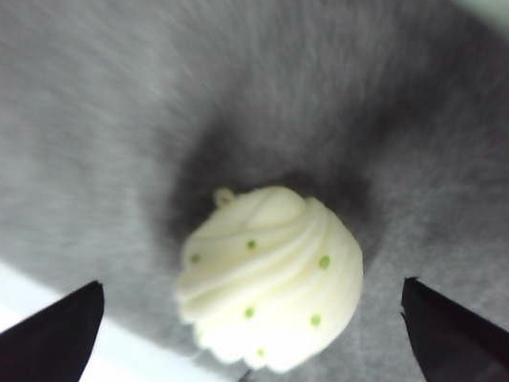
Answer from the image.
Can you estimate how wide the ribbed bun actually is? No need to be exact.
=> 2 in
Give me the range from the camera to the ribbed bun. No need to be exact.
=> 5 in
